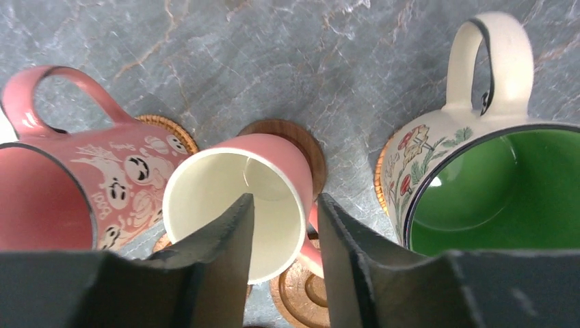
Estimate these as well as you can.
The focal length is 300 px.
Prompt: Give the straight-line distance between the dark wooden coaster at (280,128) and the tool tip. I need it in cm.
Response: 11.0 centimetres

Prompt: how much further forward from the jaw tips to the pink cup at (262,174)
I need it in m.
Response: 0.077 metres

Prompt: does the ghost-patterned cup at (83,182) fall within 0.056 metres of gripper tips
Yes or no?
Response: No

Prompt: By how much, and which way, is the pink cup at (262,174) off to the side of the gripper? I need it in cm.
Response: 2.2 centimetres to the left

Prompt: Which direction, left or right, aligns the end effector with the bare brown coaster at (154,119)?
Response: Left

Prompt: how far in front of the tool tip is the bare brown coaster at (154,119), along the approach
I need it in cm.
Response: 12.2 centimetres

